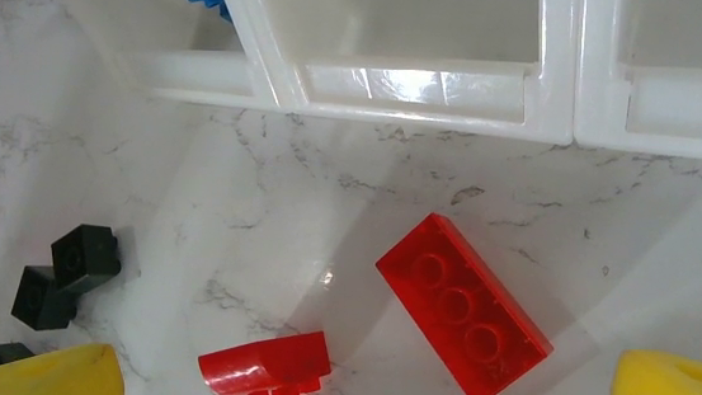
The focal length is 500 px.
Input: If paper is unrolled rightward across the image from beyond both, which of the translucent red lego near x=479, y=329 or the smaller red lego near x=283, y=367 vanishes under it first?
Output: The smaller red lego
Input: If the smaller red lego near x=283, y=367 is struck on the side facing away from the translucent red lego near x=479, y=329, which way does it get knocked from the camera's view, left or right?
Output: Right
